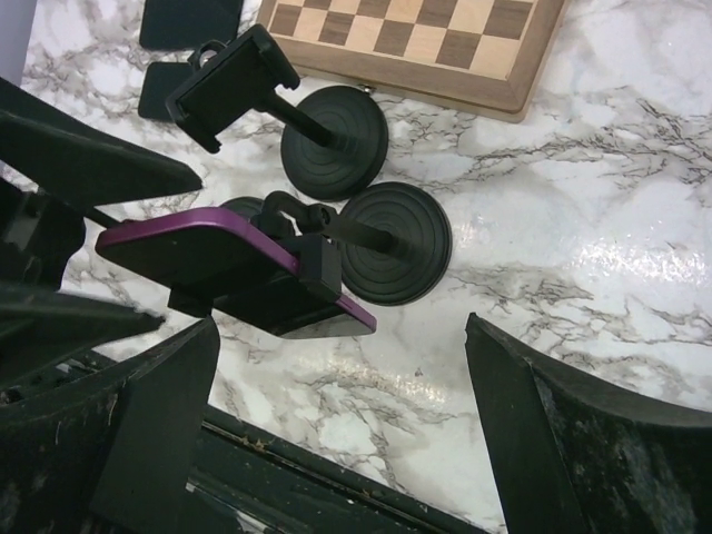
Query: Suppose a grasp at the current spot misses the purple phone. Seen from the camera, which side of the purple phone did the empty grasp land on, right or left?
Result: right
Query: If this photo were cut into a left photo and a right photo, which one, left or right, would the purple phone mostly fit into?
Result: left
